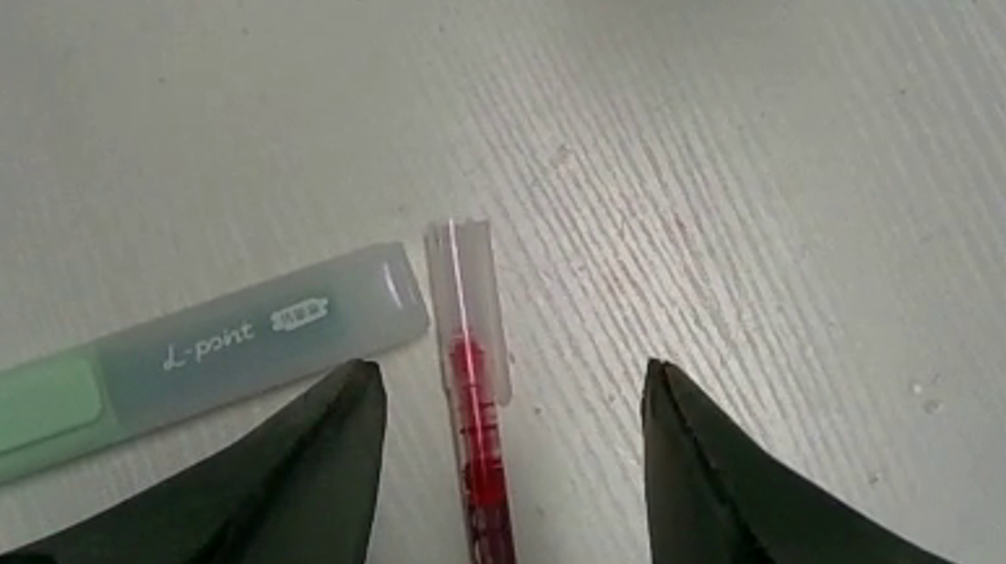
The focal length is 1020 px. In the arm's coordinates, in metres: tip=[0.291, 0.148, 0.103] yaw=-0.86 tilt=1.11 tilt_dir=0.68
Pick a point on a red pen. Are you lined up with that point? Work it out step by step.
Red pen: at (458, 245)
Going straight down, the gripper lands at: (505, 432)
Error right in the picture ≈ -0.012 m
Error up in the picture ≈ 0.044 m
Picture right, in the arm's axes = (cos(yaw), sin(yaw)) = (cos(-0.86), sin(-0.86)) = (0.652, -0.758)
Picture up, in the arm's axes = (-sin(yaw), cos(yaw)) = (0.758, 0.652)
Move = error right × picture right + error up × picture up = -0.012 × (0.652, -0.758) + 0.044 × (0.758, 0.652) = (0.026, 0.038) m
Goal = tip + move = (0.291, 0.148) + (0.026, 0.038) = (0.317, 0.186) m
Distance to move = √(0.026² + 0.038²) = 0.046 m
Lined up (within 0.02 m)? 0.046 ≥ 0.02, so no
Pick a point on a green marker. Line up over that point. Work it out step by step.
Green marker: at (29, 417)
Going straight down, the gripper lands at: (505, 432)
Error right in the picture ≈ -0.108 m
Error up in the picture ≈ 0.002 m
Picture right, in the arm's axes = (cos(yaw), sin(yaw)) = (cos(-0.86), sin(-0.86)) = (0.652, -0.758)
Picture up, in the arm's axes = (-sin(yaw), cos(yaw)) = (0.758, 0.652)
Move = error right × picture right + error up × picture up = -0.108 × (0.652, -0.758) + 0.002 × (0.758, 0.652) = (-0.069, 0.083) m
Goal = tip + move = (0.291, 0.148) + (-0.069, 0.083) = (0.222, 0.231) m
Distance to move = √((-0.069)² + 0.083²) = 0.108 m
Already lined up (within 0.02 m)? 0.108 ≥ 0.02, so no
